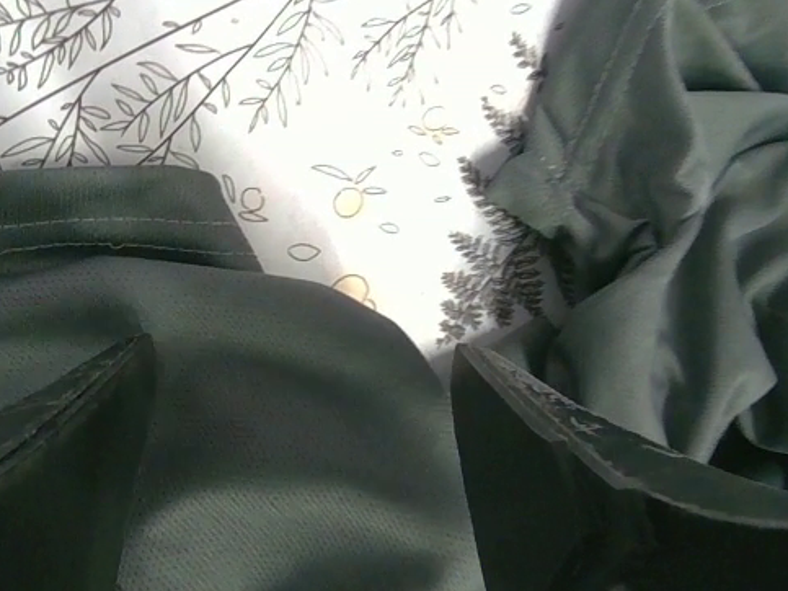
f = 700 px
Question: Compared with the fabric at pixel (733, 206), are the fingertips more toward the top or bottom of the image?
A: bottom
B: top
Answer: A

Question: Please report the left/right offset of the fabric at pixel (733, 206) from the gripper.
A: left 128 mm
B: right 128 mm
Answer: B

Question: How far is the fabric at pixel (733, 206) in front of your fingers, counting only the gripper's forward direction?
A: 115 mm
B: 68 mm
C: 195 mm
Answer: B

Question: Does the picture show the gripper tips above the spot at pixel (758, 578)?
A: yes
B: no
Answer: A

